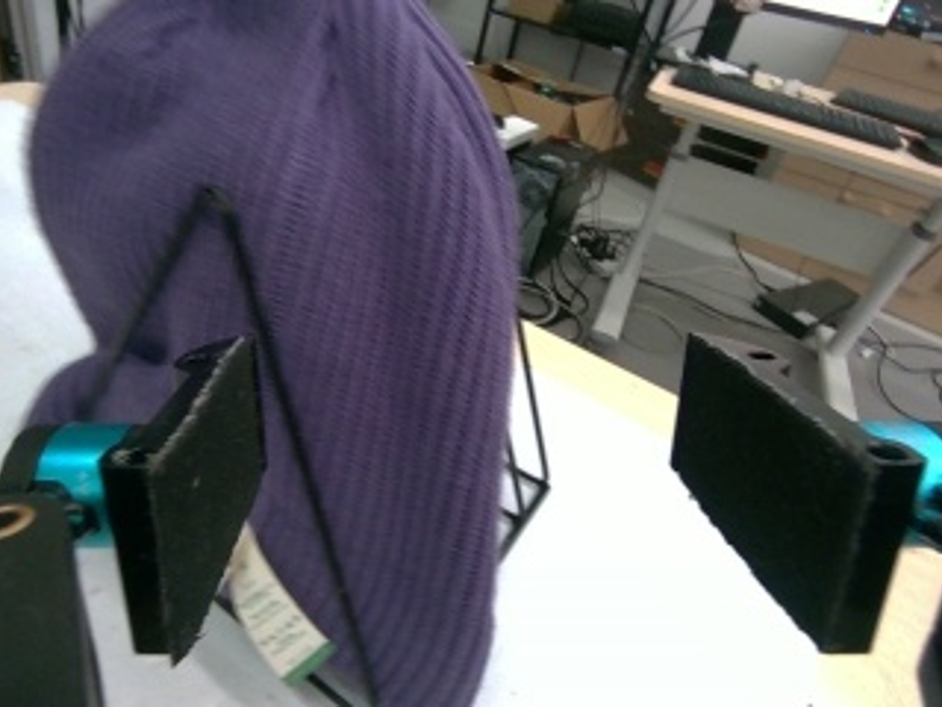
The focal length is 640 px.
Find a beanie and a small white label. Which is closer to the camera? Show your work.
Beanie: at (369, 296), depth ≈ 18.3 cm
Small white label: at (266, 611), depth ≈ 21.9 cm
Depths: 18.3 < 21.9
Answer: beanie
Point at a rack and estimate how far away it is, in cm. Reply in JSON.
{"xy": [295, 443], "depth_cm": 19.2}
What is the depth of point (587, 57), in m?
2.909
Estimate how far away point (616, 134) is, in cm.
266.3
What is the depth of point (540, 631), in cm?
27.9
